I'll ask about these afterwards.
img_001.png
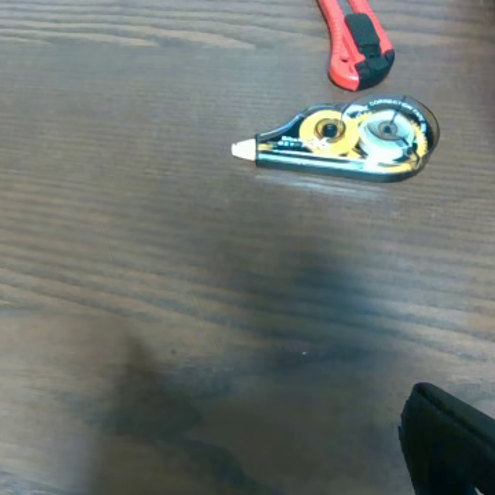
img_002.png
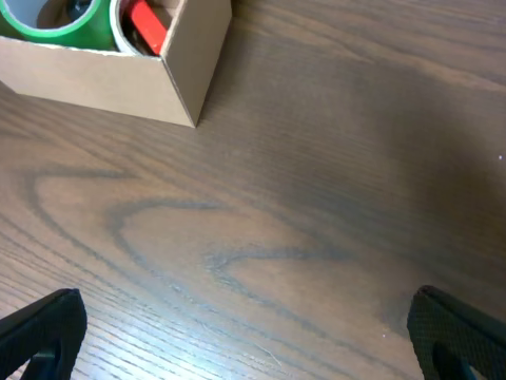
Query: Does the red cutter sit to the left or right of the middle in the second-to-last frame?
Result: right
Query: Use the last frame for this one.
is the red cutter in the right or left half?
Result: left
